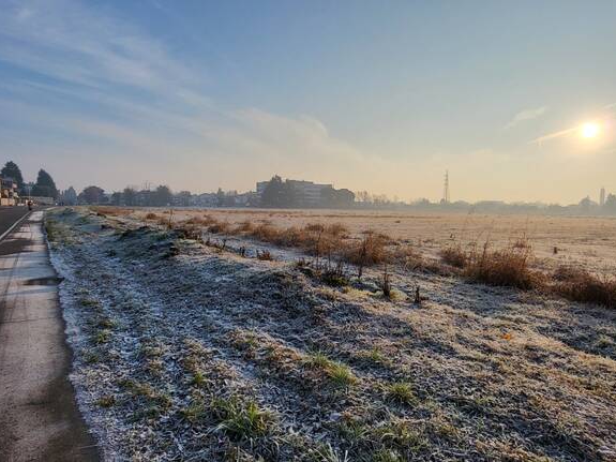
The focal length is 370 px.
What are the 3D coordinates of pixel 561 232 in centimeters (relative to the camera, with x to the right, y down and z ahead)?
(2397, 12, 3517)

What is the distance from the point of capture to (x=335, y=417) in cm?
341

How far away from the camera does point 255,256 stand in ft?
41.0

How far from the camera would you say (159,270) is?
988cm

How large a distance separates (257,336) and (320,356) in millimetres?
1220

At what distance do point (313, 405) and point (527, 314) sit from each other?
215 inches

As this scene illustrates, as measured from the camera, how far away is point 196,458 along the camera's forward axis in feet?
9.73

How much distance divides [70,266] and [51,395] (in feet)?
28.8

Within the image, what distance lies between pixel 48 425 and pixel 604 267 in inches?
622

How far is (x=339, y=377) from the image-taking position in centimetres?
400

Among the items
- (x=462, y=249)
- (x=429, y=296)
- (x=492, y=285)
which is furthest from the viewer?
(x=462, y=249)

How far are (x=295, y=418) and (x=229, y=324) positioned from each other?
2.69 meters

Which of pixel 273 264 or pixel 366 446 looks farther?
pixel 273 264

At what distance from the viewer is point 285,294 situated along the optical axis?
6.94 metres

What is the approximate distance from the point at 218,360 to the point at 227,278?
3.73 m

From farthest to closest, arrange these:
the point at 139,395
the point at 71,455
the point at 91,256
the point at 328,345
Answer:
the point at 91,256
the point at 328,345
the point at 139,395
the point at 71,455

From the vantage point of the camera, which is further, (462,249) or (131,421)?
(462,249)

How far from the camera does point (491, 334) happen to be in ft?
18.6

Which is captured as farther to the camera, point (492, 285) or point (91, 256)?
point (91, 256)

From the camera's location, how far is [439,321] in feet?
19.8

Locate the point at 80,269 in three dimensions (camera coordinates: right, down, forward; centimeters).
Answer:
(-668, 114, 1085)

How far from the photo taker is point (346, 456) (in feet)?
9.60

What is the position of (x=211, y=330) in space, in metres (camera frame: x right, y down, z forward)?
(-1.48, 1.53, 5.68)
